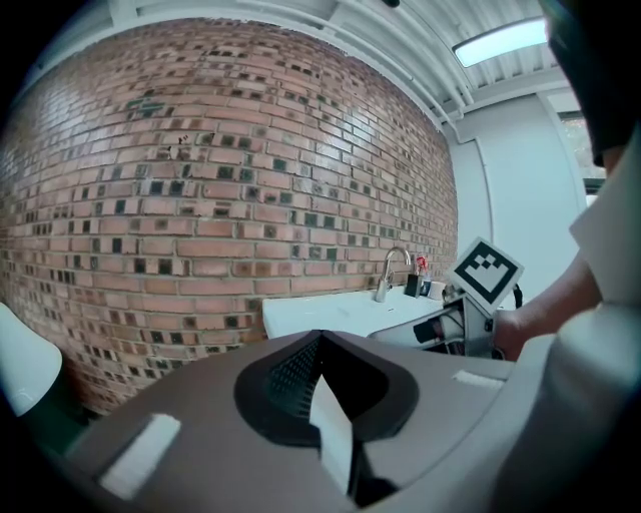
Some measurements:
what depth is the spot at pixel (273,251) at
48.7 cm

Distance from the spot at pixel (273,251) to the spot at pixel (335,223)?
26.0 cm

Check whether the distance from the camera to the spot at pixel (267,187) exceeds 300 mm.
Yes

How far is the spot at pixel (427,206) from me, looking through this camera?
92.4 cm

